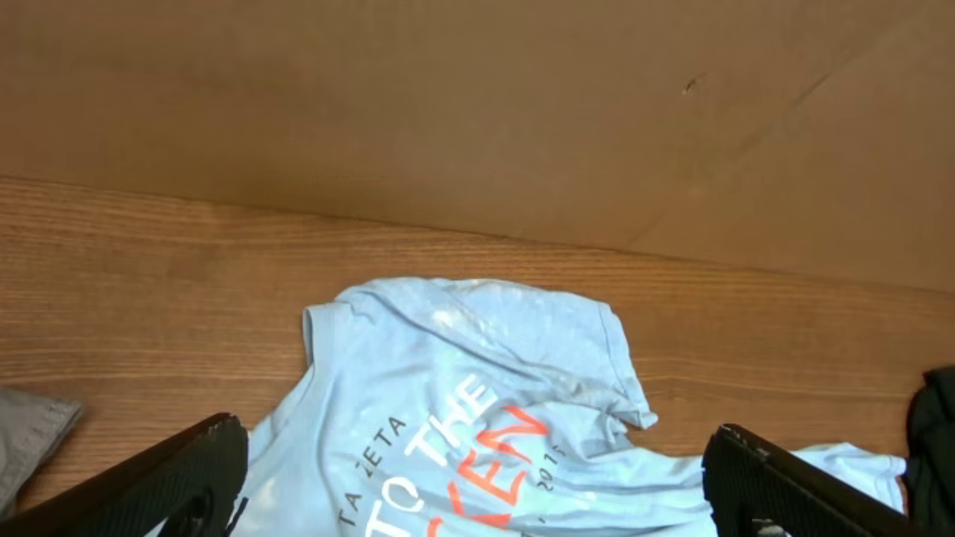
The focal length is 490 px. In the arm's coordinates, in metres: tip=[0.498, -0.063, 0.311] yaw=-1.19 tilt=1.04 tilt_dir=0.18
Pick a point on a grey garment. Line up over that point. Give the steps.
Grey garment: pixel (38, 418)
Going straight down, the gripper lands at: (335, 531)
Offset right in the picture ≈ -0.182 m
Offset up in the picture ≈ 0.049 m
Picture right, in the arm's axes = (cos(yaw), sin(yaw)) = (cos(-1.19), sin(-1.19)) = (0.372, -0.928)
Picture up, in the arm's axes = (-sin(yaw), cos(yaw)) = (0.928, 0.372)
Move = offset right * picture right + offset up * picture up = -0.182 * (0.372, -0.928) + 0.049 * (0.928, 0.372) = (-0.022, 0.187) m
Goal = tip + move = (0.498, -0.063) + (-0.022, 0.187) = (0.476, 0.124) m
Distance to move = sqrt((-0.022)^2 + 0.187^2) = 0.188 m
Lined up before moving (within 0.02 m)? 0.188 >= 0.02, so no
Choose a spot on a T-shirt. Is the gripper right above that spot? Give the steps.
T-shirt: pixel (442, 433)
Going straight down, the gripper lands at: (335, 531)
Offset right in the picture ≈ 0.074 m
Offset up in the picture ≈ 0.076 m
Picture right, in the arm's axes = (cos(yaw), sin(yaw)) = (cos(-1.19), sin(-1.19)) = (0.372, -0.928)
Picture up, in the arm's axes = (-sin(yaw), cos(yaw)) = (0.928, 0.372)
Move = offset right * picture right + offset up * picture up = 0.074 * (0.372, -0.928) + 0.076 * (0.928, 0.372) = (0.098, -0.040) m
Goal = tip + move = (0.498, -0.063) + (0.098, -0.040) = (0.596, -0.103) m
Distance to move = sqrt(0.098^2 + (-0.040)^2) = 0.106 m
Lined up (within 0.02 m)? 0.106 >= 0.02, so no
